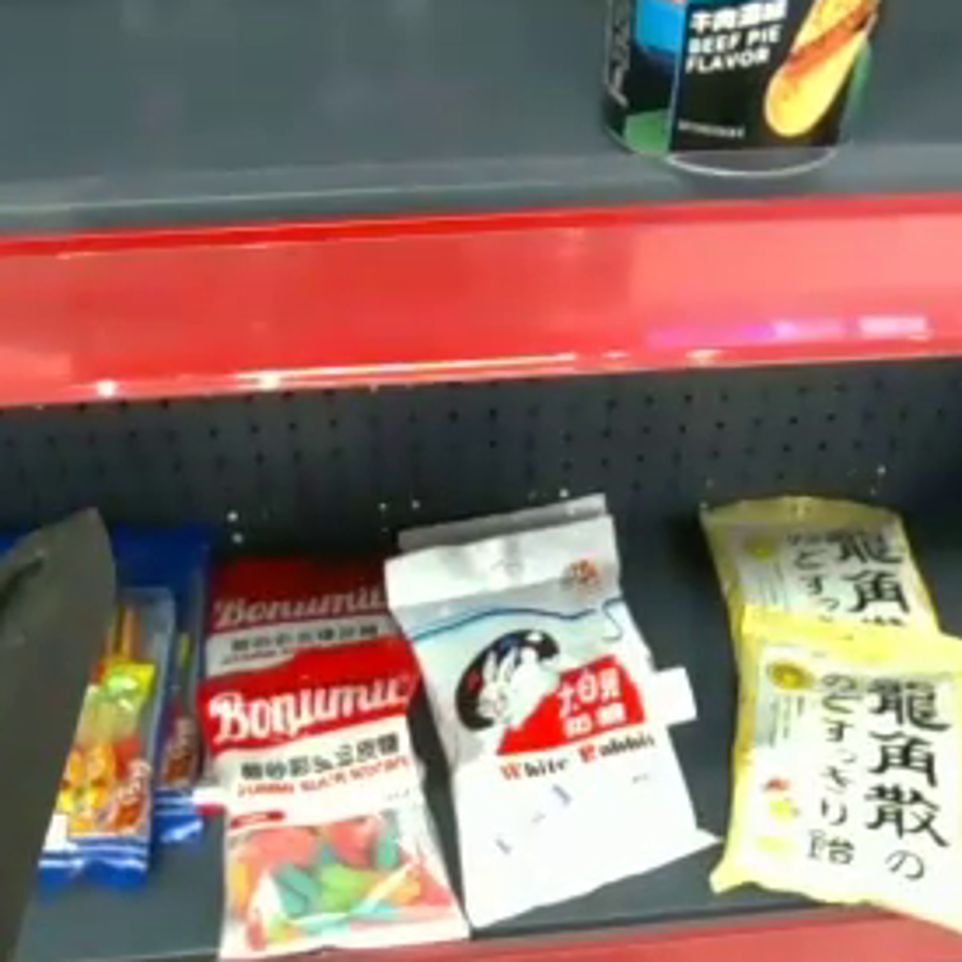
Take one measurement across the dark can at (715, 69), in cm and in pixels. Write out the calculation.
True size ~ 6.1 cm
Edge pixels: (606, 69), (865, 69)
Apparent size = 865 - 606 = 259 px
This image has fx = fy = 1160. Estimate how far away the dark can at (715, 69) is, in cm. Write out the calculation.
Depth = focal length * true size / apparent size = 1160 * 6.1 / 259 = 27.3 cm
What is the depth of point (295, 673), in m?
0.654
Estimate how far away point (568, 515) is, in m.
0.746
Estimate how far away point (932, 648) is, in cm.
69.5
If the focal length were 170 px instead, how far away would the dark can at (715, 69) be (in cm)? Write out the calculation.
Depth = focal length * true size / apparent size = 170 * 6.1 / 259 = 4.0 cm
